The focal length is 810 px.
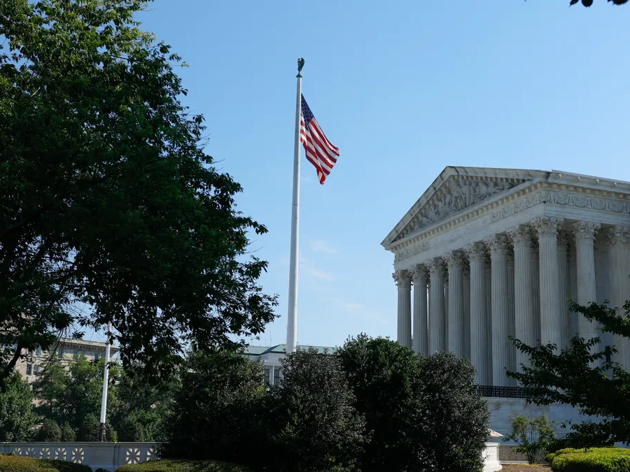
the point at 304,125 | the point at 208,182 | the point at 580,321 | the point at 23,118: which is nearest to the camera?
the point at 23,118

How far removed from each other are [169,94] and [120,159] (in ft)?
17.9

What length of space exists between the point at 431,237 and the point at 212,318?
44.5 meters

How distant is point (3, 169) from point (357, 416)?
15.5 m

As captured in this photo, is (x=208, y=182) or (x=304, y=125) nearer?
(x=208, y=182)

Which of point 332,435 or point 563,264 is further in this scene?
point 563,264

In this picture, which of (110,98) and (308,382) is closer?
(110,98)

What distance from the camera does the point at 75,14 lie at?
24441mm

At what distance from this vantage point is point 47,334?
19.2m

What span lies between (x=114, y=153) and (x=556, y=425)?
34.3 meters

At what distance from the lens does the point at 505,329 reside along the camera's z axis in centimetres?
5615

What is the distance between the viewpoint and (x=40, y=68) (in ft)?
78.0

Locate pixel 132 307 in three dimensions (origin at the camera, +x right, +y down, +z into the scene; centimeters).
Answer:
(-503, 197, 2257)

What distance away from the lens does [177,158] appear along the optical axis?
886 inches

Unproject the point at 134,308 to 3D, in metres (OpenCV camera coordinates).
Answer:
(-4.96, 1.98, 22.44)

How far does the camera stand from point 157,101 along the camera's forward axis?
971 inches

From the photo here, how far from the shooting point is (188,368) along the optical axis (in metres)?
29.2

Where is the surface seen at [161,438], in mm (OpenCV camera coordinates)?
(-6226, 8232, 33122)

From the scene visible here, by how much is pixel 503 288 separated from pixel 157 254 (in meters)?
40.7

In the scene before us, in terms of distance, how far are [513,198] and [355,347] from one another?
26.8 meters

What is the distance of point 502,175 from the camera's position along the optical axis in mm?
55727

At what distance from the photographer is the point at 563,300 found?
53.4 m

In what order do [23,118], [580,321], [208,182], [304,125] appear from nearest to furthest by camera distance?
1. [23,118]
2. [208,182]
3. [304,125]
4. [580,321]
